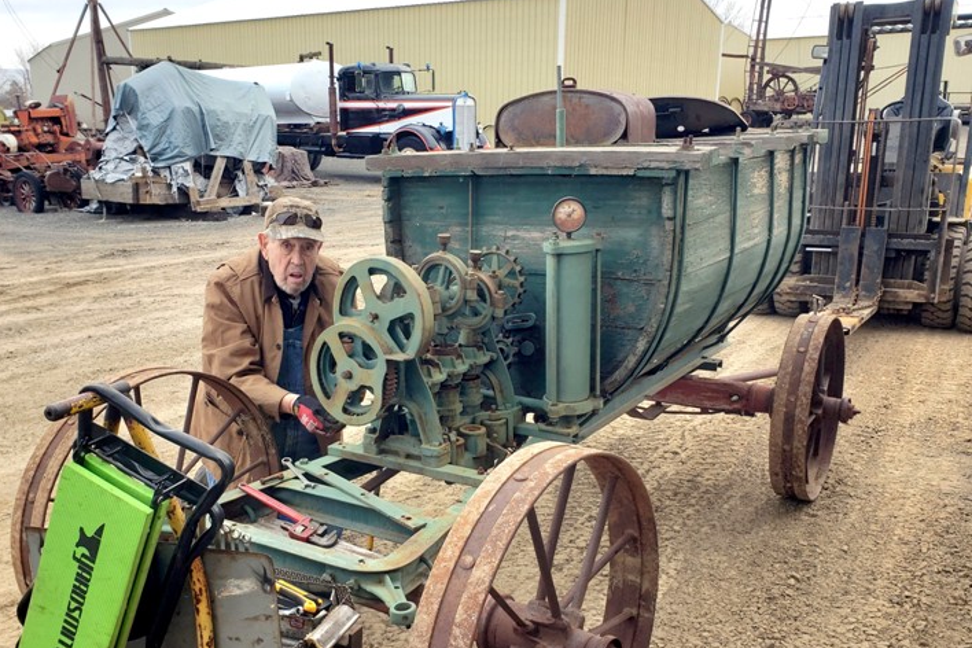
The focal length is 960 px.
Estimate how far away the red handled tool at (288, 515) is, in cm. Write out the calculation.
Opposite edges: (241, 489), (339, 539)
True span across the line of sight ≈ 33.1 cm
Apparent span = √((339 - 241)² + (539 - 489)²) = 110 px
Distance = focal length · true span / apparent span = 960 · 33.1 / 110 = 288.9 cm
